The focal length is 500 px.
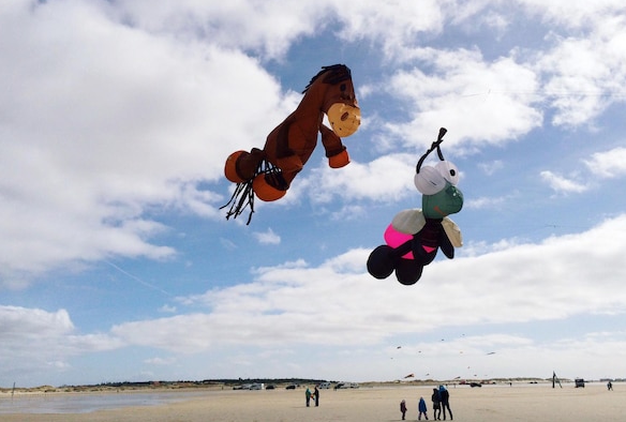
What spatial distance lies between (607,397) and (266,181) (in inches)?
1389

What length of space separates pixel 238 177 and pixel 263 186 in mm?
380

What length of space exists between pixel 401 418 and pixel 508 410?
20.6ft

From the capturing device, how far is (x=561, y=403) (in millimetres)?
26971

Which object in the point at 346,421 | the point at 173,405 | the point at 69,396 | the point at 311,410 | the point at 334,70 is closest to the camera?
the point at 334,70

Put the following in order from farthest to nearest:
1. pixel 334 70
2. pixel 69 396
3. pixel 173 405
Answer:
pixel 69 396, pixel 173 405, pixel 334 70

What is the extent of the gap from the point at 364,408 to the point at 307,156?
21.6m

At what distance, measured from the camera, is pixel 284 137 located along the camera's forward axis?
6.27 m

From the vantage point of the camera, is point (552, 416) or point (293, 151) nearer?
point (293, 151)

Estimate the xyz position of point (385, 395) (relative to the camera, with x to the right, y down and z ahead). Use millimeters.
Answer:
(6086, 15539, 41815)

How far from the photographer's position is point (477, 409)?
76.8 ft

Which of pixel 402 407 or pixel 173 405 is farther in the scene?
pixel 173 405

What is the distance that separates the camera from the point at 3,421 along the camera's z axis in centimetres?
2338

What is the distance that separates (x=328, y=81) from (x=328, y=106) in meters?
0.32

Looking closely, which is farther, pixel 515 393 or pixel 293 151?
pixel 515 393

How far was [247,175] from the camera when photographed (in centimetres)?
657

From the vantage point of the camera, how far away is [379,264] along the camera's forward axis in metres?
7.01

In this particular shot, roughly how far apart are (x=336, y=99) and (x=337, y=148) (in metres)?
0.88

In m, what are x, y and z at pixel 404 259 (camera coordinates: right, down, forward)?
(1.30, 0.69, 7.06)

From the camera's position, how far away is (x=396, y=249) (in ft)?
23.0

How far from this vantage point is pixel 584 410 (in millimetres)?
21708

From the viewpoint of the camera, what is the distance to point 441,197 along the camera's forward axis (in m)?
6.28

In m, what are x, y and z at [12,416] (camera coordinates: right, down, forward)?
(-16.33, 11.14, 27.03)
